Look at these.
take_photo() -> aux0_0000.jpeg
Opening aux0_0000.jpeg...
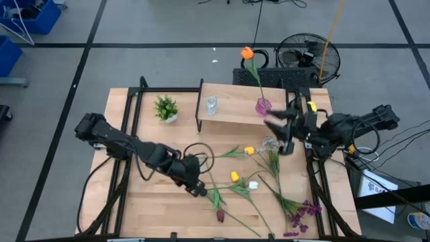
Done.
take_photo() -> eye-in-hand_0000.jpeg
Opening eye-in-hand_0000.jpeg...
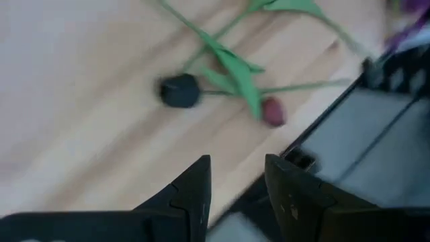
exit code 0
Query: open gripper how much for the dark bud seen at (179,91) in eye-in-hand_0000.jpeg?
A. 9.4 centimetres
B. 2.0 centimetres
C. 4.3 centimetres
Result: C.
